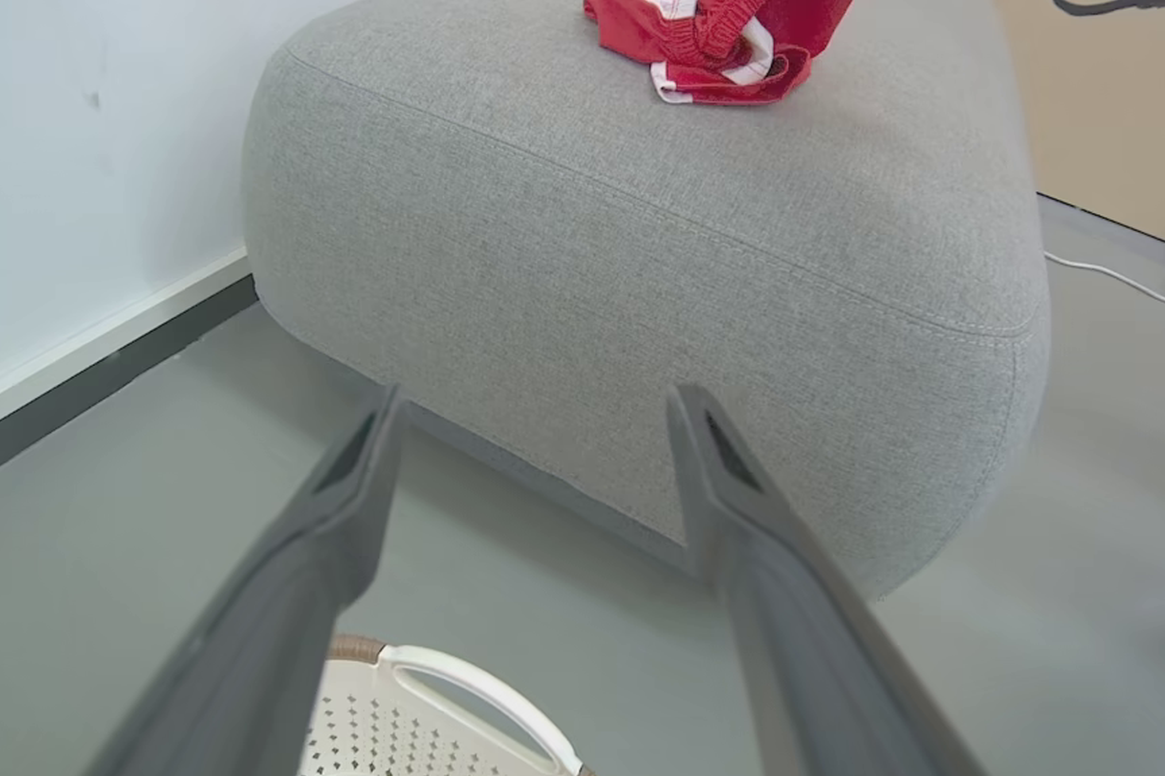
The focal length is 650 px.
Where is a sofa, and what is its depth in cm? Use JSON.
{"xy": [639, 219], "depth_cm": 36.1}
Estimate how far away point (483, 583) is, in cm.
52.0
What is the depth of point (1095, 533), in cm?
65.1
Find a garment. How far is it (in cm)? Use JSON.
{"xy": [732, 4], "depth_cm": 36.8}
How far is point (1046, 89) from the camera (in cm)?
115.0
